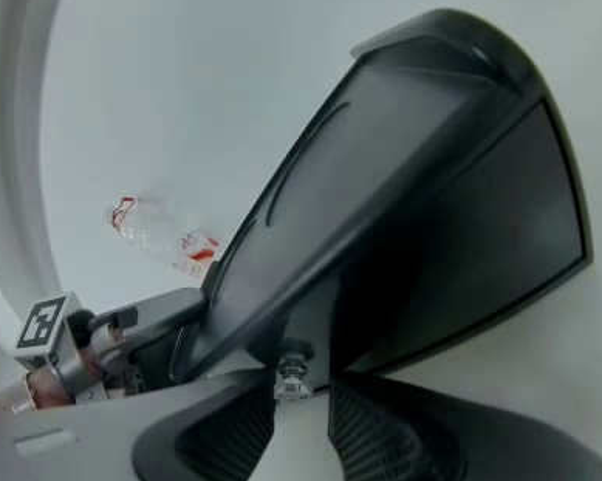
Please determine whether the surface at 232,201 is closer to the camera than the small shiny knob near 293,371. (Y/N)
N
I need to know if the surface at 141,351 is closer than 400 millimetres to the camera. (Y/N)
Y
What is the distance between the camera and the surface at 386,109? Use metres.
0.086
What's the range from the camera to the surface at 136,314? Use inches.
6.4
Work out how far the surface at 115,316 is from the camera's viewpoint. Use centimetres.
15.8
